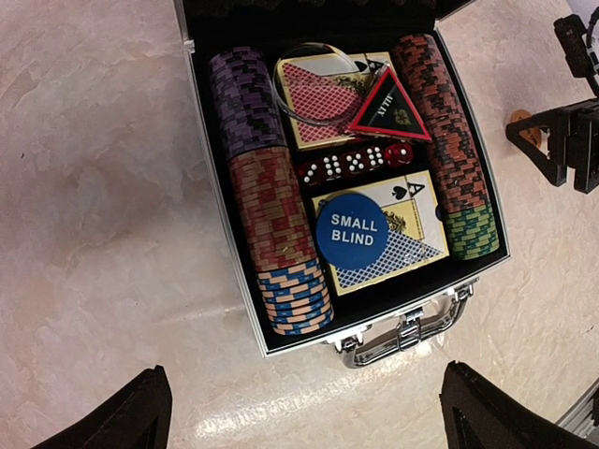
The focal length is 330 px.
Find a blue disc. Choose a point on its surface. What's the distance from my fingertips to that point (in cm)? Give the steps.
Where the fingertips would meet: at (304, 388), depth ≈ 9.4 cm
Blue disc: at (352, 228), depth ≈ 20.5 cm
Forward = object depth − fingertip depth = 20.5 − 9.4 = 11.1 cm
Right of the fingertips ≈ 3.1 cm
Down from the fingertips ≈ -4.8 cm
Total distance = √(forward² + right² + down²) = √(11.1² + 3.1² + (-4.8)²) = 12.5 cm
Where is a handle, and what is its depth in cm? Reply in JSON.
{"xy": [413, 329], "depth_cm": 22.3}
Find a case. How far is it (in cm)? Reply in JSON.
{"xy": [358, 27], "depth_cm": 20.8}
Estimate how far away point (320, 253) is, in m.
0.206
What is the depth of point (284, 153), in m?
0.190
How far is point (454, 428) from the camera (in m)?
0.080
